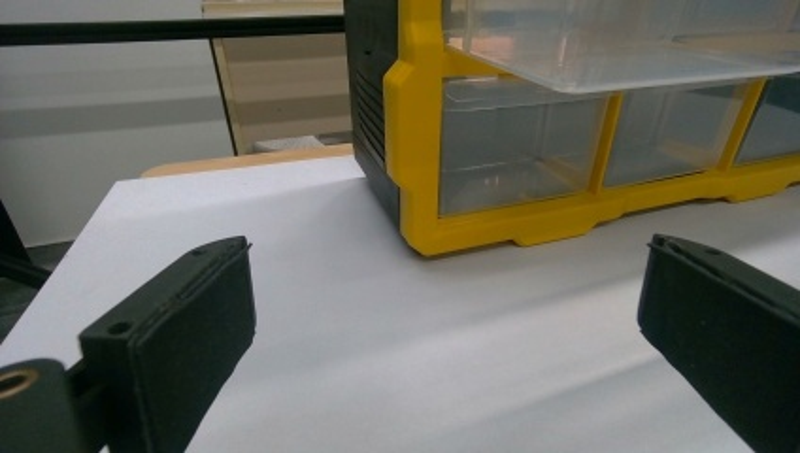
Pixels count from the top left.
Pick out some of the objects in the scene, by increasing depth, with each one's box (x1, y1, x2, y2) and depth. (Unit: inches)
yellow storage drawer cabinet: [345, 0, 800, 255]; 9.1 in
black metal bar: [0, 255, 51, 289]; 33.1 in
black metal bar: [0, 15, 343, 47]; 36.7 in

